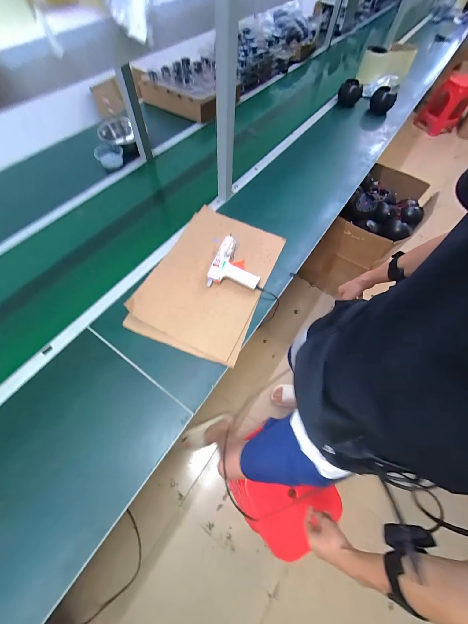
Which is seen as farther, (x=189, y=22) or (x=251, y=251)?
(x=251, y=251)

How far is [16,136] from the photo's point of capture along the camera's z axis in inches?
54.14

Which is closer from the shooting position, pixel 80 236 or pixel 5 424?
pixel 5 424

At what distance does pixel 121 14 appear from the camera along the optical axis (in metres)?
0.360

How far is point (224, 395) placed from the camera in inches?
48.70

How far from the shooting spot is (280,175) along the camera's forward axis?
3.795 ft

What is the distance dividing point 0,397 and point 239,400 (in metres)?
0.958

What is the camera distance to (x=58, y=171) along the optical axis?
3.070 ft

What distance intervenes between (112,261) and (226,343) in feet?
1.926

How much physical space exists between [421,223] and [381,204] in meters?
0.306

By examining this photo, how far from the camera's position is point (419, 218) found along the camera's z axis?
1.198m

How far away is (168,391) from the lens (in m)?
0.582

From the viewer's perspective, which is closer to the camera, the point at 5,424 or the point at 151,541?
the point at 5,424

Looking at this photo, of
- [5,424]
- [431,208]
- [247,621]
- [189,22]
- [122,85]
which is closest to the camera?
[189,22]

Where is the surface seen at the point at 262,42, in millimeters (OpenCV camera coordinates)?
(158, -1511, 1259)

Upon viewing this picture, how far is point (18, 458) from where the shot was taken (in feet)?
1.844

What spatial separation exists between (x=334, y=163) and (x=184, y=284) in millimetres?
1052

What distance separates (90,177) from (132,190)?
7.07 inches

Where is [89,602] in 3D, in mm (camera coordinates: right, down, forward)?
(-553, 1110, 870)

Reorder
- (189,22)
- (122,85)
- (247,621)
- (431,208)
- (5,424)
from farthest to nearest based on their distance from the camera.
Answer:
(431,208), (247,621), (122,85), (5,424), (189,22)

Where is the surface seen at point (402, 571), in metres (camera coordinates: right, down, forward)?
(0.247, 0.382, 0.341)

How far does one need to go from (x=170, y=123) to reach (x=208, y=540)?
202.5cm

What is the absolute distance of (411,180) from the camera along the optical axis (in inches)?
51.03
